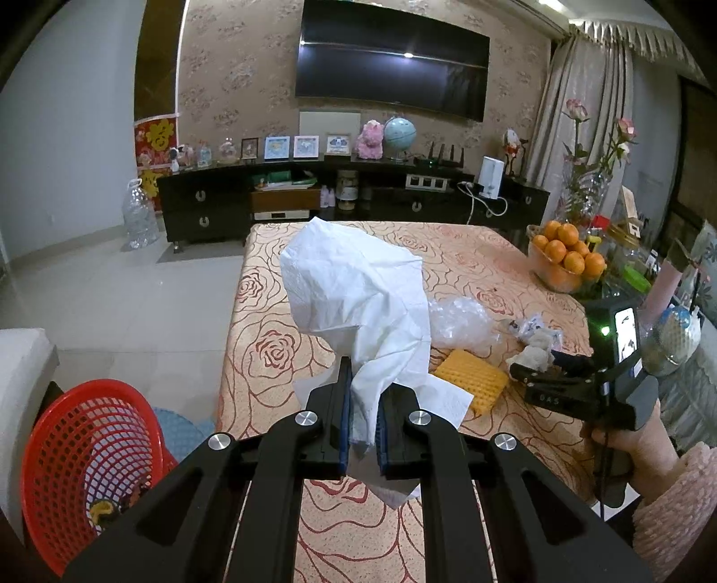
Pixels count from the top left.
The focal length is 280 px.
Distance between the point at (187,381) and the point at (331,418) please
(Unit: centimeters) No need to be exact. 83 cm
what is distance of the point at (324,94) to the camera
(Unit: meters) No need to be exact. 1.25 m
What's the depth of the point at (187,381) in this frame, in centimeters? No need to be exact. 70 cm
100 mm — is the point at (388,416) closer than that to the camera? Yes
